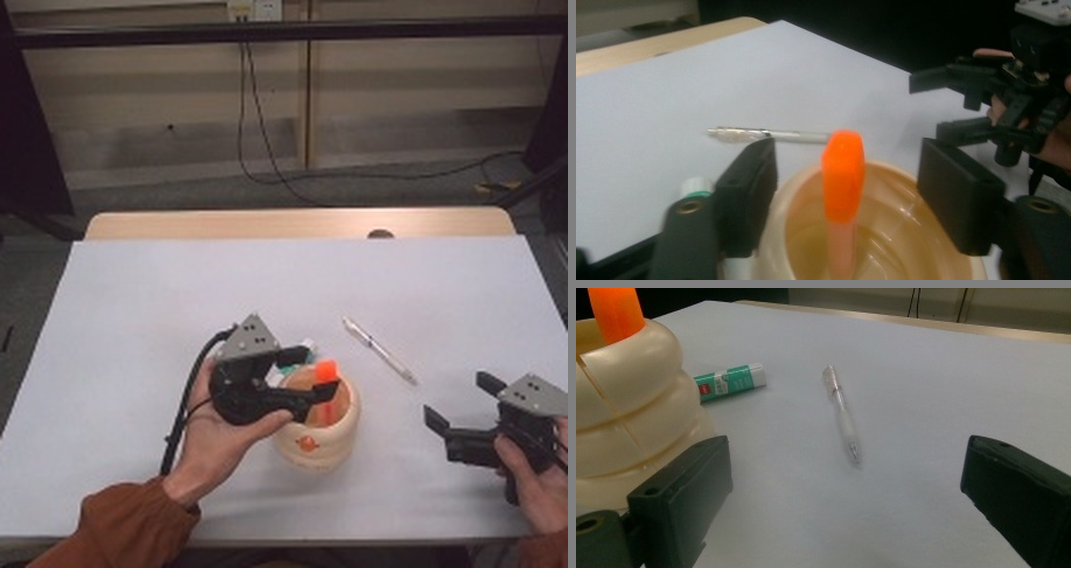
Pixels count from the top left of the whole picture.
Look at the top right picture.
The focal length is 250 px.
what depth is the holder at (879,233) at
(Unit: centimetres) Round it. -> ~17 cm
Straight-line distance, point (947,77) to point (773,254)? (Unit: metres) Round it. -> ~0.26 m
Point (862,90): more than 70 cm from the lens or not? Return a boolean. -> False
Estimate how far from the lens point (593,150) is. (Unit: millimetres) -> ~226 mm
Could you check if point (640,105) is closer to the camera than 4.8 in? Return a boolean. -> False
